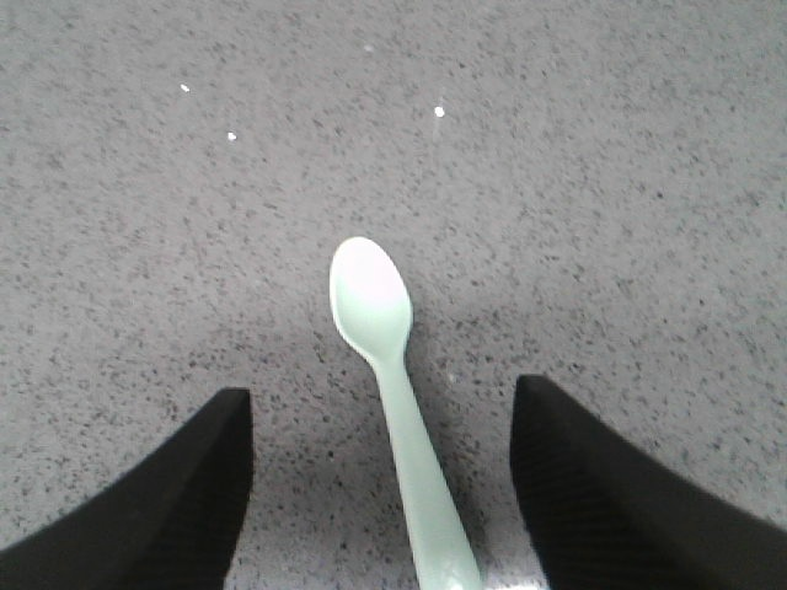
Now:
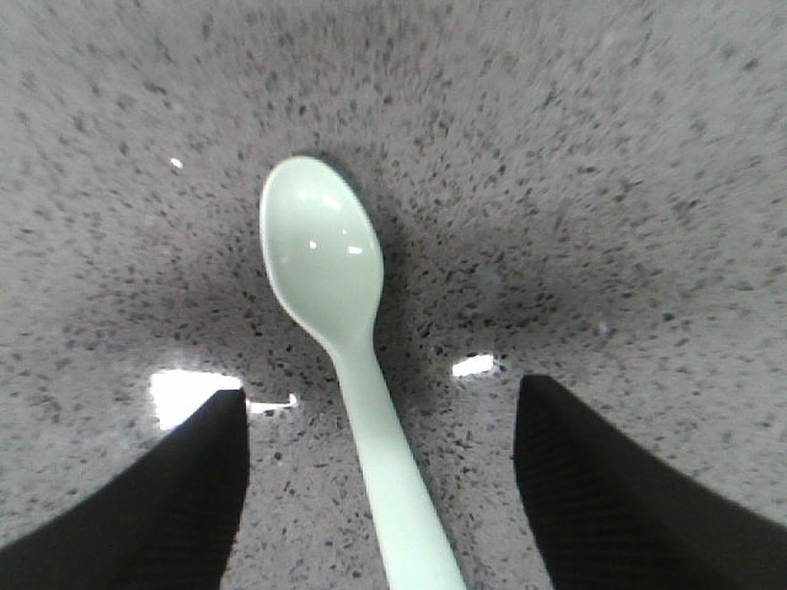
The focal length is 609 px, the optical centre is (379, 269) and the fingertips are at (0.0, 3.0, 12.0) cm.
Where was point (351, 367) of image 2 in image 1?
[388, 377]
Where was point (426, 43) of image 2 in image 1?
[440, 182]
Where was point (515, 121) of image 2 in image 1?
[501, 227]
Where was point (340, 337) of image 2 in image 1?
[381, 356]
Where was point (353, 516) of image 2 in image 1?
[387, 508]
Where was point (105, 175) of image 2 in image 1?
[232, 255]
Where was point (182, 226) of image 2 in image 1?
[278, 288]
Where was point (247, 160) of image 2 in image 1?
[323, 248]
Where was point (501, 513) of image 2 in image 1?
[506, 512]
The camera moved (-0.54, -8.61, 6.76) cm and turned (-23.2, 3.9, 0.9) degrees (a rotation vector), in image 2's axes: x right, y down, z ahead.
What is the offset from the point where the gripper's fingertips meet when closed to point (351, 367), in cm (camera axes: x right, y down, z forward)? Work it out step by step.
Same point in image 1: (388, 377)
Lens distortion: small
With the camera's turn undone = (388, 377) rotated by (23.2, -3.9, -0.9) degrees = (346, 127)
Parallax in y = 127 − 367 = -240 px
Pixels from centre = 127 − 269 = -142 px
Depth = (focal length × move down − pixels from centre × move ahead) / parallax = (609 × (-8.61) − (-142) × 6.76) / (-240) = (-5243.49 − (-959.92)) / (-240) = -4283.57 / (-240) = 17.8 cm
Right of the camera = (x − centre x) × depth / focal length = (351 − 379) × 17.8 / 609 = -0.8 cm
Down from the camera = (y − centre y) × depth / focal length = (367 − 269) × 17.8 / 609 = 2.9 cm
From the fingertips = (right, down, depth) − fingertips = (-0.8, 2.9, 17.8) − (0.0, 3.0, 12.0) = (-0.8, -0.1, 5.8) cm
Is that point where the fingertips would close? no
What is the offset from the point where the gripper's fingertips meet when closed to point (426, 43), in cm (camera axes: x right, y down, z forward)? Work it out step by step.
Same point in image 1: (440, 182)
Lens distortion: small
With the camera's turn undone = (440, 182) rotated by (23.2, -3.9, -0.9) degrees = (400, -101)
Parallax in y = -101 − 43 = -144 px
Pixels from centre = -101 − 269 = -370 px
Depth = (focal length × move down − pixels from centre × move ahead) / parallax = (609 × (-8.61) − (-370) × 6.76) / (-144) = (-5243.49 − (-2501.2)) / (-144) = -2742.29 / (-144) = 19.0 cm
Right of the camera = (x − centre x) × depth / focal length = (426 − 379) × 19.0 / 609 = 1.5 cm
Down from the camera = (y − centre y) × depth / focal length = (43 − 269) × 19.0 / 609 = -7.1 cm
From the fingertips = (right, down, depth) − fingertips = (1.5, -7.1, 19.0) − (0.0, 3.0, 12.0) = (1.5, -10.1, 7.0) cm
Is that point where the fingertips would close? no
